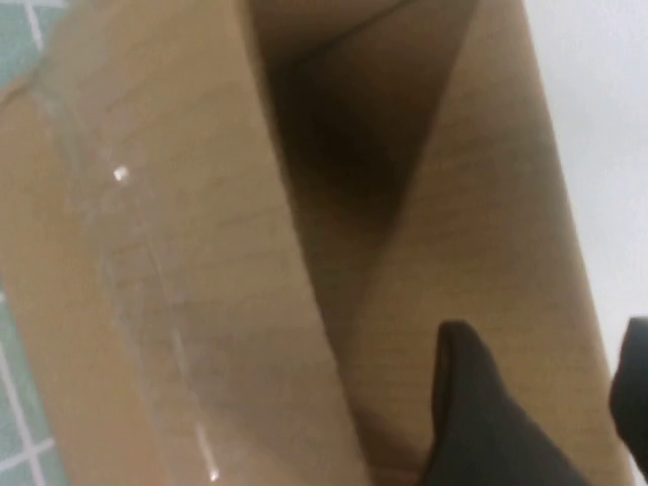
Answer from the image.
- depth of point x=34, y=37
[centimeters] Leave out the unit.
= 33.4
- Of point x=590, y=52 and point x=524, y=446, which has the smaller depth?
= point x=524, y=446
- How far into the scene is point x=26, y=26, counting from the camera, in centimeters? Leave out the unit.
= 33.1
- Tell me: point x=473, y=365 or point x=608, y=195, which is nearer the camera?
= point x=473, y=365
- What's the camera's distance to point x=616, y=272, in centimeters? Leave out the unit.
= 26.2
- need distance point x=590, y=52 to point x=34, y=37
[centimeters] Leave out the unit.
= 28.1
